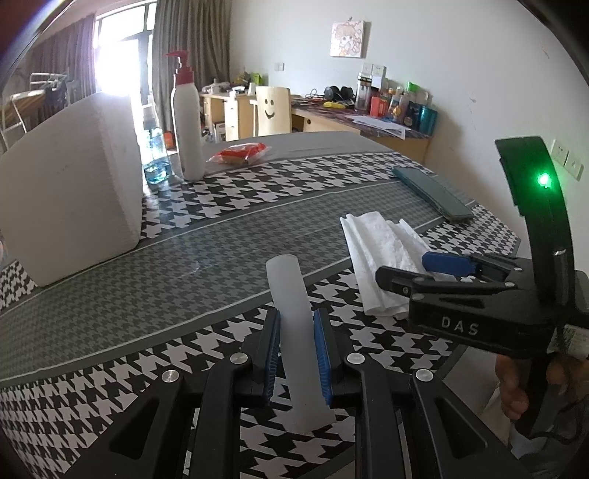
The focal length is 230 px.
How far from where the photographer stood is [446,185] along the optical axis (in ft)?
1.158

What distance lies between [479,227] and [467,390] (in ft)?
0.870

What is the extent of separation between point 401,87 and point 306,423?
1.319 m

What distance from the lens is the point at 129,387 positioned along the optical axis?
0.097 meters

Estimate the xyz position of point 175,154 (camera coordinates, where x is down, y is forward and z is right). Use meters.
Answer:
(-0.197, 0.362, -0.232)

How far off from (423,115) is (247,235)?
41.35 inches

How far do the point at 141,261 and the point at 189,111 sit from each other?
187 mm

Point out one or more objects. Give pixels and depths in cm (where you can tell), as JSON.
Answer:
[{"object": "crumpled white paper towel", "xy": [379, 251], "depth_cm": 19.5}, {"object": "pump bottle", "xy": [188, 122], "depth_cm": 22.0}, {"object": "red packet", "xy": [239, 153], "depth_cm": 30.7}, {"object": "blue bottle", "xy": [157, 158], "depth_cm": 26.0}, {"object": "big white foam block", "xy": [74, 184]}, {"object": "dark flat case", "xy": [434, 193], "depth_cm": 29.6}]

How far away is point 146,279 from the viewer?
158 mm

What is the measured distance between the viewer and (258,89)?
0.958 meters

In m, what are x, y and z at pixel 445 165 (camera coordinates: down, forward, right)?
(-0.431, 0.846, 0.711)

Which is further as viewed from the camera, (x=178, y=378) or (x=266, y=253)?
(x=266, y=253)

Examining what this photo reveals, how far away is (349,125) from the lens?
2.085ft

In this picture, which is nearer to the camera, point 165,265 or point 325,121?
point 165,265

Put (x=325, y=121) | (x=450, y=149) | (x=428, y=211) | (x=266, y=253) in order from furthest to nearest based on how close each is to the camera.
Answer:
1. (x=450, y=149)
2. (x=325, y=121)
3. (x=428, y=211)
4. (x=266, y=253)

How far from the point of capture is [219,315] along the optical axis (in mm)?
144

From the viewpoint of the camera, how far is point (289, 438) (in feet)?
0.303

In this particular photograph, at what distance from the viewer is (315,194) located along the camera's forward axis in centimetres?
26.5
